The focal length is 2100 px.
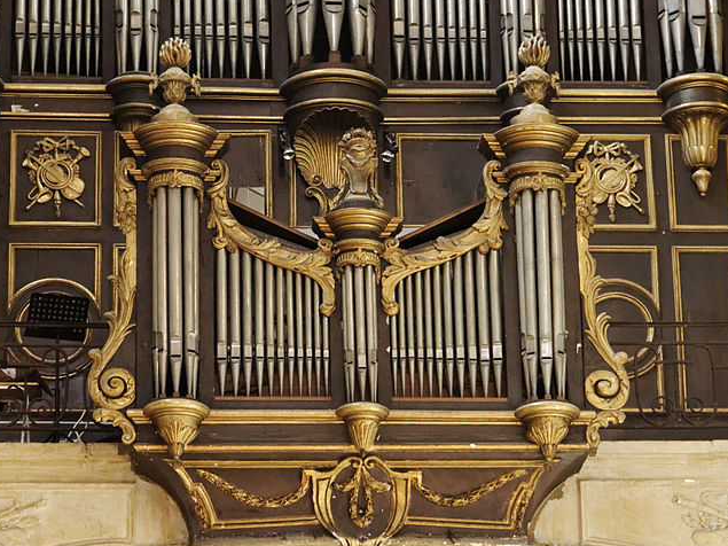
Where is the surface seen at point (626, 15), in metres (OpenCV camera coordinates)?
(2.06, -2.02, 16.55)

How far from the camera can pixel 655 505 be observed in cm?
1401

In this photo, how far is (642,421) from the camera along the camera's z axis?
1540cm

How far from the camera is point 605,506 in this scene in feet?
46.0

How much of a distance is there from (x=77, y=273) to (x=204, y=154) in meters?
2.29

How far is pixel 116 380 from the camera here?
1350 centimetres

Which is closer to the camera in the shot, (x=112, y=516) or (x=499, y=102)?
(x=112, y=516)

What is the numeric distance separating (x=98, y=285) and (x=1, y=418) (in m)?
1.35

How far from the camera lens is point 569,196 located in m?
14.1

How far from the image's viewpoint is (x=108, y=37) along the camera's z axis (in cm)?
1632

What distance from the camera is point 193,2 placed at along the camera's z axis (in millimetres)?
16383

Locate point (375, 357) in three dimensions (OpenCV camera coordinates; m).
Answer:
(0.07, 0.55, 13.63)

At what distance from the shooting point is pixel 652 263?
1601 cm

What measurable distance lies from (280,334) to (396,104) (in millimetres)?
3322

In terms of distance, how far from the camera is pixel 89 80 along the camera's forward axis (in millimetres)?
16269

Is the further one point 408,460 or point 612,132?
point 612,132

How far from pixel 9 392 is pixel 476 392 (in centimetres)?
316

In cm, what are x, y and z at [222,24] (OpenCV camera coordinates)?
(-109, -193, 1632)

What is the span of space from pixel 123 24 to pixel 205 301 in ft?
11.1

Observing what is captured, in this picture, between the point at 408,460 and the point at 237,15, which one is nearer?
the point at 408,460

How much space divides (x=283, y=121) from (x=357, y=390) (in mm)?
3277
